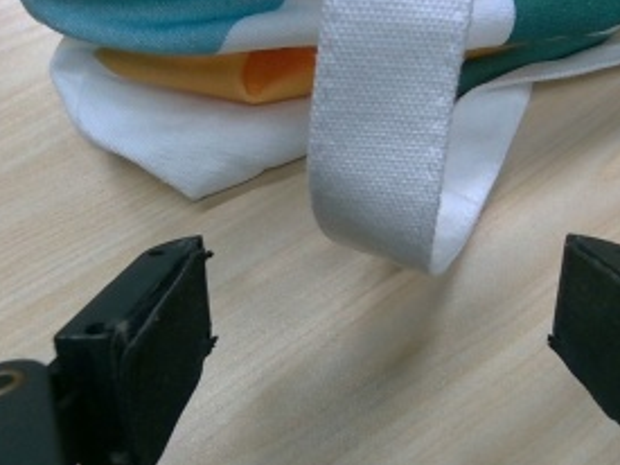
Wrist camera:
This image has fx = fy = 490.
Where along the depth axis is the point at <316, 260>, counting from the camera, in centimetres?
14.9 cm
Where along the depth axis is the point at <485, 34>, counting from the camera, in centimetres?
12.2 cm
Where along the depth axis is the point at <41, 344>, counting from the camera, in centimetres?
14.5 cm
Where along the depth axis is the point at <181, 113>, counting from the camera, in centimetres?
16.5 cm
